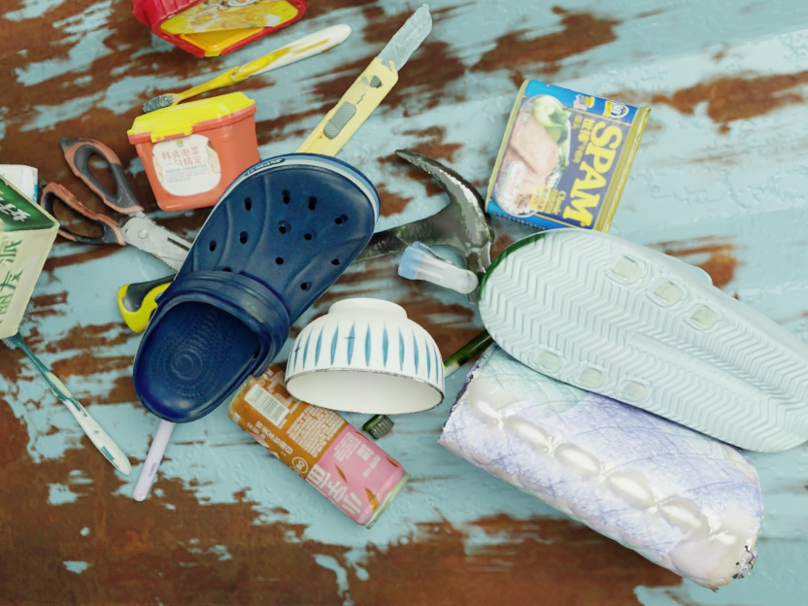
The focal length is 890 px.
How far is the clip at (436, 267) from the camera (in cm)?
64.3
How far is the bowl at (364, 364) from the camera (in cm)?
66.0
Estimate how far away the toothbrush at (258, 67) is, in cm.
71.2
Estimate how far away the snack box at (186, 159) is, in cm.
70.4
